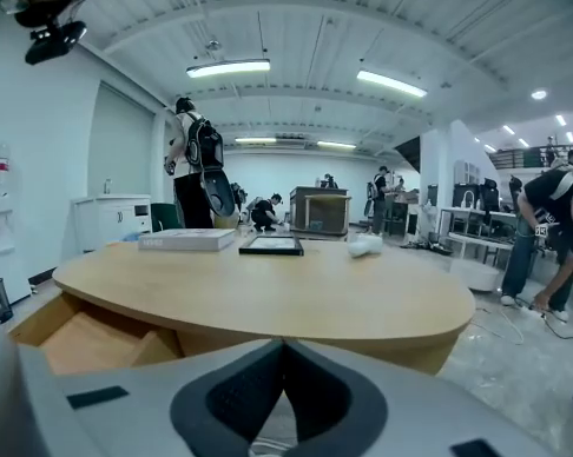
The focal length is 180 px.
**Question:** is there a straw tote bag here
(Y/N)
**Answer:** N.

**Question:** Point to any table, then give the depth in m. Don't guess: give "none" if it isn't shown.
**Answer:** (314, 291), 0.24 m

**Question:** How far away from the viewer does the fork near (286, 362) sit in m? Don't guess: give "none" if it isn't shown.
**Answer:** none

